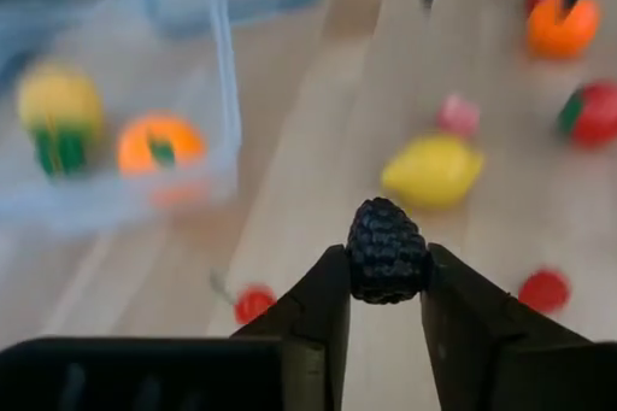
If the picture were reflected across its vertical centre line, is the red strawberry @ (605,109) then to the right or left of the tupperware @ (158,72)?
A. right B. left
B
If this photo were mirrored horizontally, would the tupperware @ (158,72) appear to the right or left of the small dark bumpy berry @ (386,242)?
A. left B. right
B
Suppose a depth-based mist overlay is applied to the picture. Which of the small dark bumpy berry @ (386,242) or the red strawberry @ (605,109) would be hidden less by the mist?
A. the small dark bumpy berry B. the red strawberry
A
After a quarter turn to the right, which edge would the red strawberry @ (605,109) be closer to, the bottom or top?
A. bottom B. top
A
